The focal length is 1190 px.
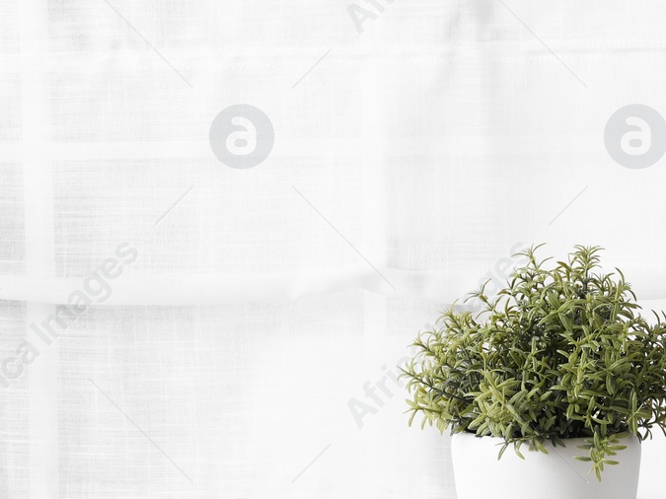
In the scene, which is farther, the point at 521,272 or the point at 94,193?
the point at 94,193

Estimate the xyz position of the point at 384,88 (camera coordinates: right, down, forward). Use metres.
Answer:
(0.05, -0.15, 1.13)

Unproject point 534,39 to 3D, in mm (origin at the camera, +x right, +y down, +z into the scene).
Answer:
(186, -193, 1101)

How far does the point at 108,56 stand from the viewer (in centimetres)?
117

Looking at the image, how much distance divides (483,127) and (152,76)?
12.6 inches

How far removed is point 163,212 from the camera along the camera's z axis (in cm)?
117

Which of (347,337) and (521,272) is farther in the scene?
(347,337)

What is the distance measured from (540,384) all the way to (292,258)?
12.9 inches

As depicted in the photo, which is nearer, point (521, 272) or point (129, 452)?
point (521, 272)

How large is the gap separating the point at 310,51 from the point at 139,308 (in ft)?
0.98

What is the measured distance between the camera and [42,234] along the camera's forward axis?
3.88 feet

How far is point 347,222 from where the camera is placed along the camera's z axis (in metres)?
1.14

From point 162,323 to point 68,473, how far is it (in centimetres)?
17

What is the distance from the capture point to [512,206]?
111 centimetres

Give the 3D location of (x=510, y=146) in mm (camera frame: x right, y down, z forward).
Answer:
(165, -96, 1106)

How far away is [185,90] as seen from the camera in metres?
1.16

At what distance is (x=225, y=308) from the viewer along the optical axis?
3.83ft

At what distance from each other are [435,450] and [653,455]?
206mm

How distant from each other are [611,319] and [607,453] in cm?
11

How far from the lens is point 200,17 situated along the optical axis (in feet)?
3.81

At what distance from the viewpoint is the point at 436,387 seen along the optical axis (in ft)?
3.11
